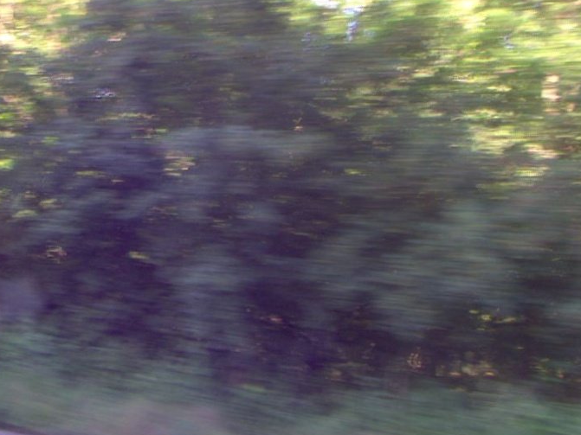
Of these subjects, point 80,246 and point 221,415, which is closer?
point 221,415

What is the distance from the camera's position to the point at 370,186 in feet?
32.5

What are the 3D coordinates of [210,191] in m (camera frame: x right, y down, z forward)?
(-0.91, -0.28, 9.77)

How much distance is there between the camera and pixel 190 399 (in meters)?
9.84

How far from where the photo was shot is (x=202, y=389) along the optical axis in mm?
10795

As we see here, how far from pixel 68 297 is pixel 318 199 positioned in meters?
4.04

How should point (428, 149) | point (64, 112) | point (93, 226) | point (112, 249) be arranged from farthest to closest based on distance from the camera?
1. point (64, 112)
2. point (112, 249)
3. point (93, 226)
4. point (428, 149)

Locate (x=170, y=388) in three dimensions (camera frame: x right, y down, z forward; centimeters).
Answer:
(-140, 194, 989)

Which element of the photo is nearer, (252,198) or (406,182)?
(406,182)

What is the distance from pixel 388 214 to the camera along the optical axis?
1135 cm

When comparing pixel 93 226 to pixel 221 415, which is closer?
pixel 221 415

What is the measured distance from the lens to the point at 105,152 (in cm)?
966

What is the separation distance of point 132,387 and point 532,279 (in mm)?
4781

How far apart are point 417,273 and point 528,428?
1821 millimetres

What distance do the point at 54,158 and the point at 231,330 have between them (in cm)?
327

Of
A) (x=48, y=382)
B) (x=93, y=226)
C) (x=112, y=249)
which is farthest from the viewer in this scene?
(x=112, y=249)

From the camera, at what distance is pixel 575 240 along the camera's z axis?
34.1ft

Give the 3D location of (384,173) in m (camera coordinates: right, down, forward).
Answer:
(0.99, -0.44, 9.95)

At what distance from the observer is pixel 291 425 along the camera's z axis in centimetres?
950

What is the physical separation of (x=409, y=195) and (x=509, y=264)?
1.35 metres

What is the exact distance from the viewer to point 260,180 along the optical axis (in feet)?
35.2

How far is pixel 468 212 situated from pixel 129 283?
4859 millimetres

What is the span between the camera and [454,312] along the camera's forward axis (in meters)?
9.85
